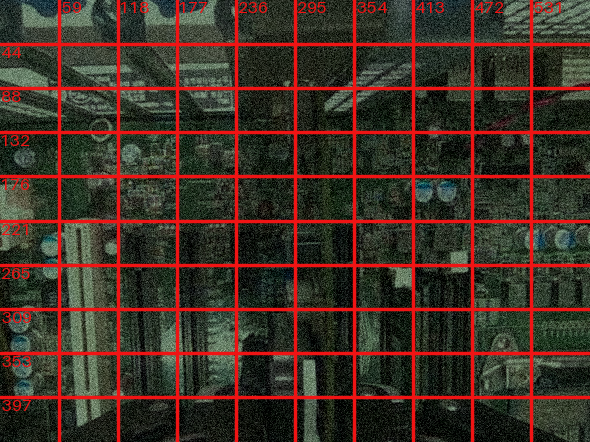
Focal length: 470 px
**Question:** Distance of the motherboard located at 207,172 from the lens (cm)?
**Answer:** 18.5 centimetres

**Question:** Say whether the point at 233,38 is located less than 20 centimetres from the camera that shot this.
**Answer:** Yes

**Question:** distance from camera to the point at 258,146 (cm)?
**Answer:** 18.6 centimetres

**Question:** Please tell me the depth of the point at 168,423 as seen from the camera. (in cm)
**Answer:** 9.3 centimetres

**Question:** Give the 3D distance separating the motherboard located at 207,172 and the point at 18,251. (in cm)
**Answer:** 8.2 centimetres

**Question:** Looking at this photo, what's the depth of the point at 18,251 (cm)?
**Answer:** 18.1 centimetres

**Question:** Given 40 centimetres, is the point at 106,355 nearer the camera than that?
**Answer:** Yes

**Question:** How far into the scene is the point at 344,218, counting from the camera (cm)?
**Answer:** 19.2 centimetres

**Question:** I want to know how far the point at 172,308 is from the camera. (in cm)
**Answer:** 18.9 centimetres

